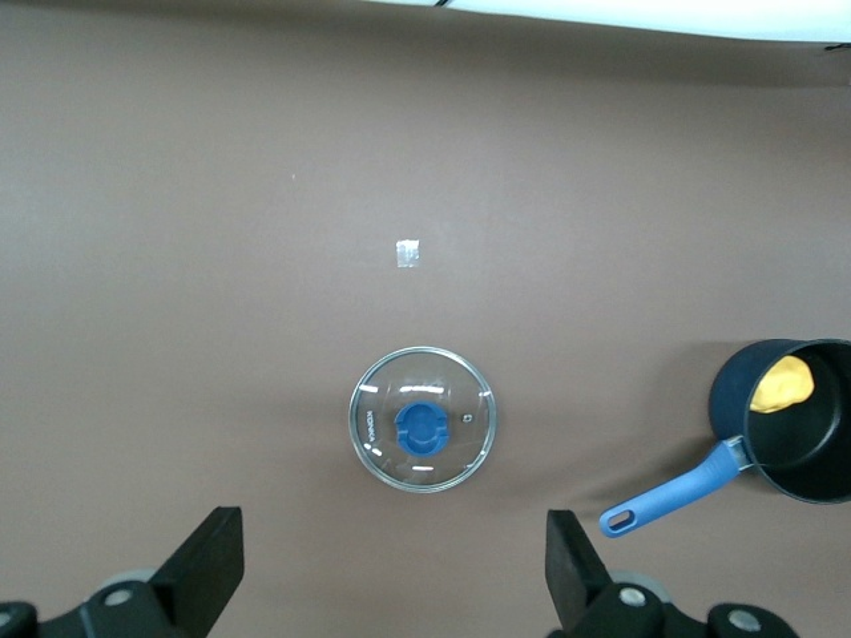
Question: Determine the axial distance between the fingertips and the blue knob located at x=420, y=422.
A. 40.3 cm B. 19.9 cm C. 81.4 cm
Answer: A

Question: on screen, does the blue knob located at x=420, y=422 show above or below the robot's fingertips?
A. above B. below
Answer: A

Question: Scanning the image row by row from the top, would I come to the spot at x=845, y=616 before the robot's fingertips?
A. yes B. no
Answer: B

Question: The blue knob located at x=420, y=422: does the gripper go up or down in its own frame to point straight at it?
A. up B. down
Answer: B

